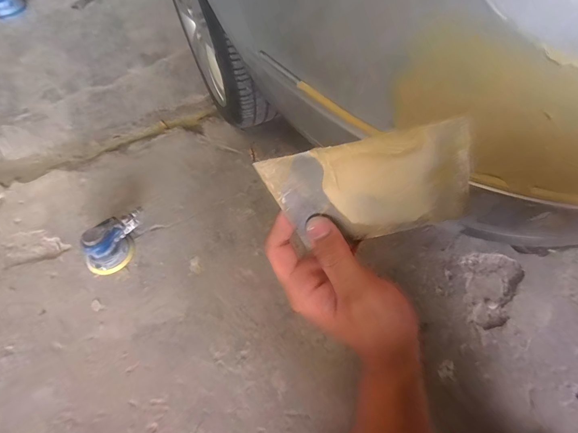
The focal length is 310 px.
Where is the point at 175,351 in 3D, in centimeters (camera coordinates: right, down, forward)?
(-26.0, 31.0, 71.9)

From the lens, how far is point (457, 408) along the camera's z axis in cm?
63.4

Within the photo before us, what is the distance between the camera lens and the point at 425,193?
223 mm

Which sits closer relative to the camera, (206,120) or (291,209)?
(291,209)

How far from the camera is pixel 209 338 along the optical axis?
2.393ft

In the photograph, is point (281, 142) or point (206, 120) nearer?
point (281, 142)

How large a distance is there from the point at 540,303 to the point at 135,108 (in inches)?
55.04

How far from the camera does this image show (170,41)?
137.7 centimetres

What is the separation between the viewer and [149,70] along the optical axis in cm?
121.2

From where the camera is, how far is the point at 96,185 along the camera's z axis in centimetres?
97.9

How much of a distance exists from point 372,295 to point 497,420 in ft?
2.180

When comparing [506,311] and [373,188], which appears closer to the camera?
[373,188]

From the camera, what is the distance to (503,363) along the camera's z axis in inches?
26.75

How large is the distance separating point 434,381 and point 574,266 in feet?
1.621

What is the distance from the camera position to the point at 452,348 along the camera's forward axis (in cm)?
69.3

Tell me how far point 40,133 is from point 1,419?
88.5 centimetres

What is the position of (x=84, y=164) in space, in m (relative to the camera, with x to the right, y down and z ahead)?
(-0.677, -0.173, 1.040)

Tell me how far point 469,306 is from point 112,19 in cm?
185.9

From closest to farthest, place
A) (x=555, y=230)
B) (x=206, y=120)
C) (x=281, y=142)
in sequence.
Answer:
1. (x=555, y=230)
2. (x=281, y=142)
3. (x=206, y=120)

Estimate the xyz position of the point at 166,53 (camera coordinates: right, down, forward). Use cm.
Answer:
(-49.7, -66.5, 126.5)

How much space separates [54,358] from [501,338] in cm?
103.0

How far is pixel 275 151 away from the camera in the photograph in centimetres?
102.8

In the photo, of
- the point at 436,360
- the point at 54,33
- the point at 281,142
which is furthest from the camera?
the point at 54,33
